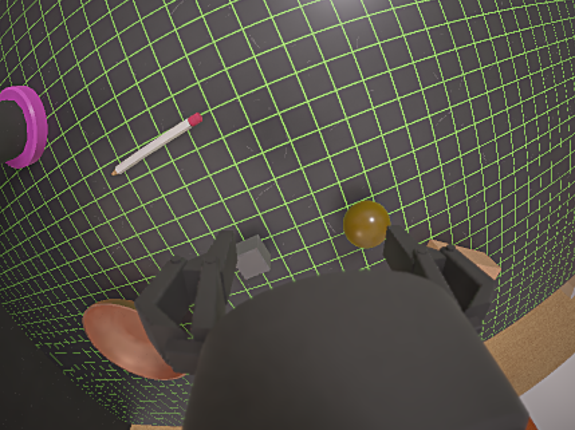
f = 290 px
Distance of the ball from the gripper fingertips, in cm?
9.8 cm away.
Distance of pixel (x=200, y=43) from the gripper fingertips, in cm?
18.2 cm away.
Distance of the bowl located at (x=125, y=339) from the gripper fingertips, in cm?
34.1 cm away.
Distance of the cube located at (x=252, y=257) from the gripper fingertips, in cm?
11.7 cm away.
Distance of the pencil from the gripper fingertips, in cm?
16.3 cm away.
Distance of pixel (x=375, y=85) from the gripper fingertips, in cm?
15.7 cm away.
